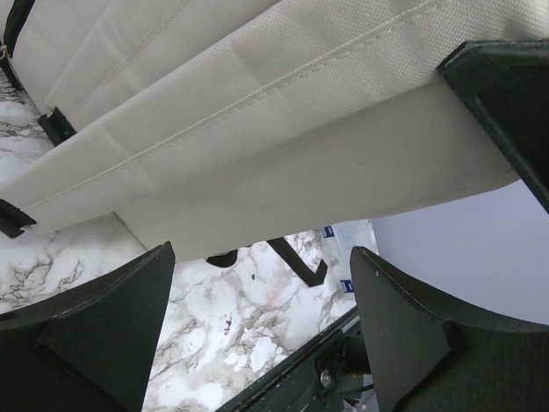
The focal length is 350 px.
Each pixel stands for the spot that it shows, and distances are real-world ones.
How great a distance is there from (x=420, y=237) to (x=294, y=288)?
1.362 ft

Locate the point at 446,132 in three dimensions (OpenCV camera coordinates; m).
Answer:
(0.072, -0.031, 0.142)

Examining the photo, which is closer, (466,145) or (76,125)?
(466,145)

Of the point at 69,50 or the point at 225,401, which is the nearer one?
the point at 69,50

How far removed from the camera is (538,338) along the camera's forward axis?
43 mm

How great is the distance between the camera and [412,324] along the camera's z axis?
0.270ft

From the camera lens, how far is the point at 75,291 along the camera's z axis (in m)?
0.094

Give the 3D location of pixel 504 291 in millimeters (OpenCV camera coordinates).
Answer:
(505, 187, 741)

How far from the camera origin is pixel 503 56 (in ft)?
0.343

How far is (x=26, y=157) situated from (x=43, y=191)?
10.2 cm

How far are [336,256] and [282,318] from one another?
0.169 metres

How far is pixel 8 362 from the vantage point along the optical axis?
0.058 meters

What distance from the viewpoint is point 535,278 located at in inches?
27.63

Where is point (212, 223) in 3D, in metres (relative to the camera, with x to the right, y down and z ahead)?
(-0.053, 0.015, 0.296)

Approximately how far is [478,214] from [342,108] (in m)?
0.754

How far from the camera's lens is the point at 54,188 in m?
0.246

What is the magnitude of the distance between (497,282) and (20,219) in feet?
2.812

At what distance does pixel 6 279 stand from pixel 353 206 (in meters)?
0.297

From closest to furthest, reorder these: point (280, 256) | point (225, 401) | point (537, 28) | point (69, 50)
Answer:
1. point (537, 28)
2. point (69, 50)
3. point (225, 401)
4. point (280, 256)

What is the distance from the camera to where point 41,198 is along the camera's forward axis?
0.254 meters

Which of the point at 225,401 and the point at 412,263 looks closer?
the point at 225,401

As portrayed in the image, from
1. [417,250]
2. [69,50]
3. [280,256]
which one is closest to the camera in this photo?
[69,50]

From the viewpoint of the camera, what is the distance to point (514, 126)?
4.64 inches
